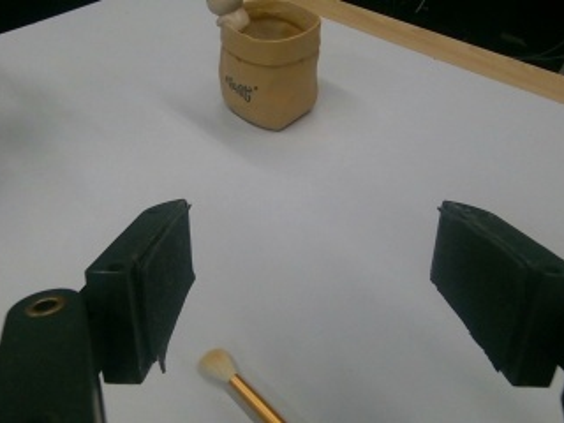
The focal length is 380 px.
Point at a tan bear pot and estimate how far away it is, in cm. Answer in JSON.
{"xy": [270, 51], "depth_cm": 26.5}
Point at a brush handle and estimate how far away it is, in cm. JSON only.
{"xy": [256, 399], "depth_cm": 18.1}
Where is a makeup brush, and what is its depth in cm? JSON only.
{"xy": [215, 362], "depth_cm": 19.4}
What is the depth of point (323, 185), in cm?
27.6
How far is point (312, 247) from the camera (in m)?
0.241
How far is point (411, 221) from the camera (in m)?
0.254
